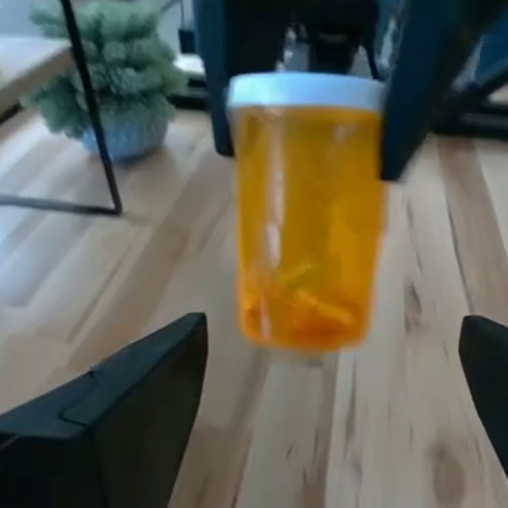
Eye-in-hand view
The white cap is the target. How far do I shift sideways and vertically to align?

Left: 1.7 centimetres / up: 5.4 centimetres.

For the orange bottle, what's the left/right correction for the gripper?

Left: 0.9 centimetres.

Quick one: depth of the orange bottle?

10.1 centimetres.

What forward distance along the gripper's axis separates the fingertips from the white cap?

1.0 centimetres.

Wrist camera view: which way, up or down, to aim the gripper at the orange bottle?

Up.

